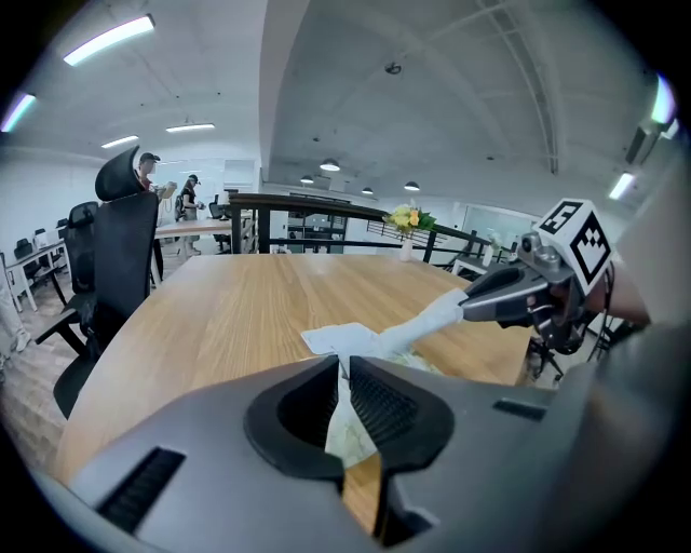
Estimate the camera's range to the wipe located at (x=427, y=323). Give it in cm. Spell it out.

seventeen centimetres

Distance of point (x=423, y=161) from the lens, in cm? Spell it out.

four hundred twenty-seven centimetres

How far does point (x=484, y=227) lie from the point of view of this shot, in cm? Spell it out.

four hundred thirty-two centimetres

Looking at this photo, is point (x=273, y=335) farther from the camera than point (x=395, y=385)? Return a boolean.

true

